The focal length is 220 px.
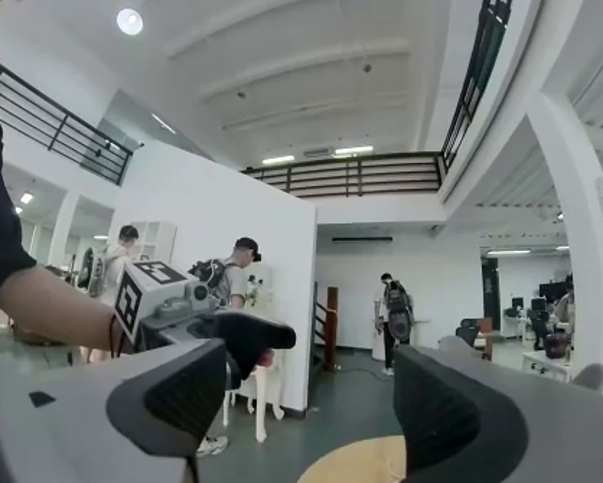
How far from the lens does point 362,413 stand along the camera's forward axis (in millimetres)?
1821

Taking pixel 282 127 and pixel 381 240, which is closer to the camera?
pixel 381 240

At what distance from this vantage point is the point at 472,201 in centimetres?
240.6

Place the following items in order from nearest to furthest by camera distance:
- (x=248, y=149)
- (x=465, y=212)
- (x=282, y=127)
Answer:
1. (x=465, y=212)
2. (x=282, y=127)
3. (x=248, y=149)

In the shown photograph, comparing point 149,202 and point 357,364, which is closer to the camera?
point 149,202

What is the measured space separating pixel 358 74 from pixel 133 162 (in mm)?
5180

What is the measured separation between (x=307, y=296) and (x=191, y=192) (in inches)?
81.51

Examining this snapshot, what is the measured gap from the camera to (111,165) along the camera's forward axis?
3.833 metres

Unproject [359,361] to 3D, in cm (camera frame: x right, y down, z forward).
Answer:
(103.0, 214.7, 356.2)

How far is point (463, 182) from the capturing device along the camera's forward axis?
2.272m

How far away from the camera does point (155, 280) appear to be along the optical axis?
0.210 metres

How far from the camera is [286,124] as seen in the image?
6.014 metres

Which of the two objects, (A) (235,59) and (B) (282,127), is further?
(B) (282,127)

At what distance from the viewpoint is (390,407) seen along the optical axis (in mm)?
1905

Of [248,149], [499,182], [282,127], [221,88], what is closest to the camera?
[499,182]

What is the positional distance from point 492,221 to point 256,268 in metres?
3.946

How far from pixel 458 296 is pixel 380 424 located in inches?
126.31

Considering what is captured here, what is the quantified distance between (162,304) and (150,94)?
5.862 m

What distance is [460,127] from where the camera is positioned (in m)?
2.473

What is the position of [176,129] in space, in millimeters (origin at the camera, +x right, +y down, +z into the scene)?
(-3092, -2757, 4667)

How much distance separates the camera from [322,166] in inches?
160.44

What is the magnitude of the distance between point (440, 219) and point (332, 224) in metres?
1.742

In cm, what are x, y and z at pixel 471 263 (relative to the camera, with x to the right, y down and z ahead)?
(343.0, 44.9, 375.3)
